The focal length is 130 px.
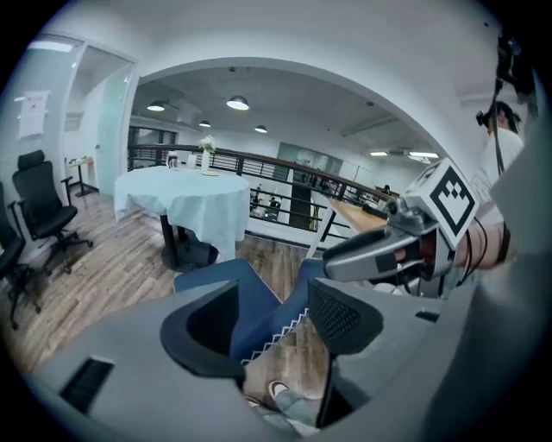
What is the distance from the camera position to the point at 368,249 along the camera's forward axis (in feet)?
0.376

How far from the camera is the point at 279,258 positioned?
4.597 ft

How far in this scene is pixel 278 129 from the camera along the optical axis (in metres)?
5.179

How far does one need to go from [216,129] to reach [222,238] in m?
6.506

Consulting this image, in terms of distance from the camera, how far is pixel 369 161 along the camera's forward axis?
18.708 ft

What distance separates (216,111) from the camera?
4.581 m

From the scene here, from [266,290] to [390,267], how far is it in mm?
583

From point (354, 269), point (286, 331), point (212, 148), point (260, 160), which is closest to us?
point (354, 269)

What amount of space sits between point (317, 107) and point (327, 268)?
585.0 centimetres

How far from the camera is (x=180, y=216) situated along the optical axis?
52.4cm

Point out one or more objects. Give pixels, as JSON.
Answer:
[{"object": "blue backrest", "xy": [273, 321]}]

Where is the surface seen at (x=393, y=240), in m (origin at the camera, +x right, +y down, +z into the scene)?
(0.120, 0.021, 0.103)

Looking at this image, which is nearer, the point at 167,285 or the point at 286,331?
the point at 286,331

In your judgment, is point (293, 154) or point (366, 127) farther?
point (293, 154)

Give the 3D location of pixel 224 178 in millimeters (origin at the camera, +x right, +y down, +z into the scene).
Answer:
(-402, -334, 990)

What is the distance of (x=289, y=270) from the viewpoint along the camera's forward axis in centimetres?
126.3

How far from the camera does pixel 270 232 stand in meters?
1.679

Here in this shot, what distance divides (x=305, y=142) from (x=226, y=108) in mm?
3957
